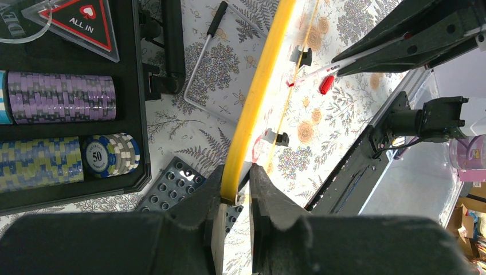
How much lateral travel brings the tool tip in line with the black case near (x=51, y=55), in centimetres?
left: 15.7 cm
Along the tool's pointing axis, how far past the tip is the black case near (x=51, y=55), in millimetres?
roughly 100 mm
